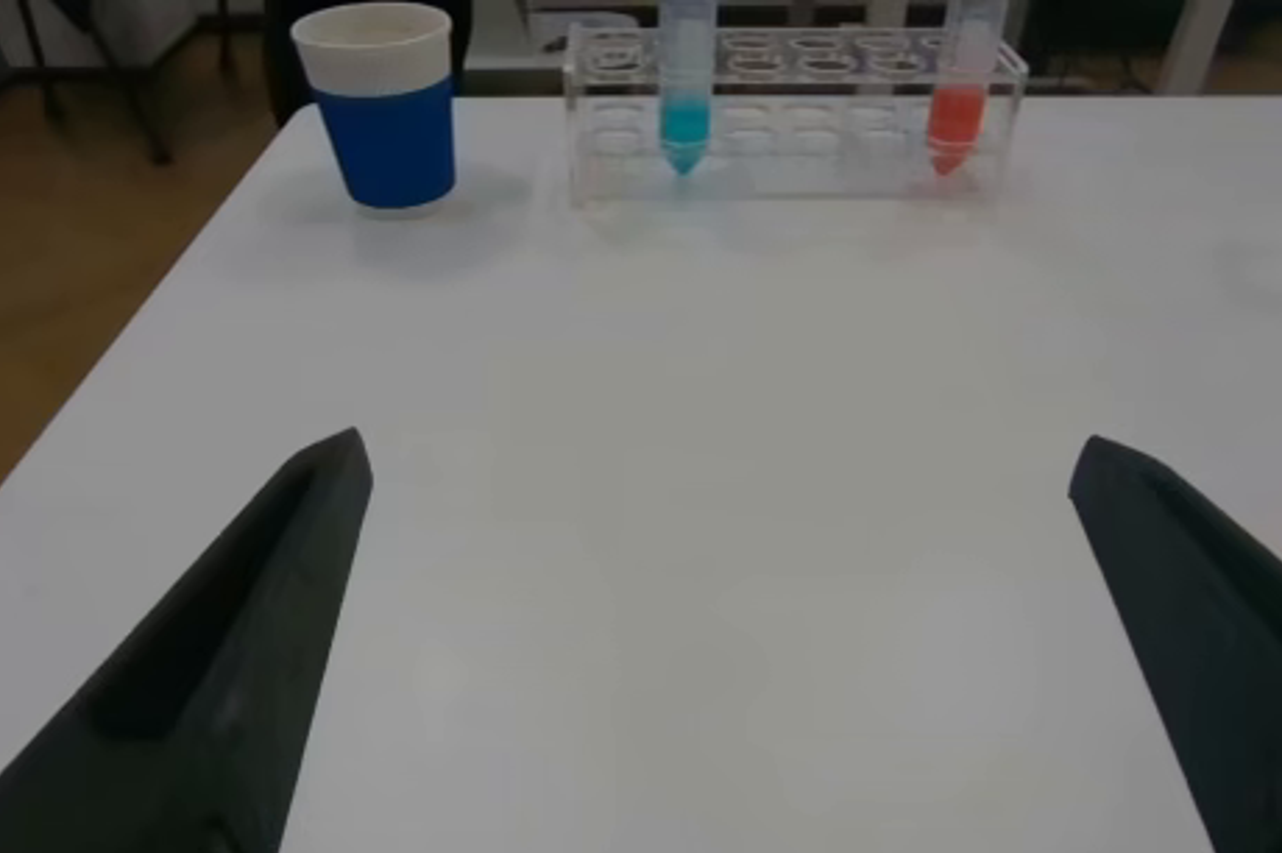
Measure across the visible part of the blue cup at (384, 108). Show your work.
Physical span ≈ 6.3 cm
Opposite edges: (322, 111), (450, 106)
Span in the image = √((450 − 322)² + (111 − 106)²) = 128 px
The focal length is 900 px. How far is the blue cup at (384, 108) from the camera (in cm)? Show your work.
Depth = focal length × physical span / span in the image = 900 × 6.3 / 128 = 44.3 cm
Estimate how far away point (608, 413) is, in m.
0.366
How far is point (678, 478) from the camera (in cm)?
33.9
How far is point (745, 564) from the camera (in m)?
0.308
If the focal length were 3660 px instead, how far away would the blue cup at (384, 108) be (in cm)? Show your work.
Depth = focal length × physical span / span in the image = 3660 × 6.3 / 128 = 180.1 cm
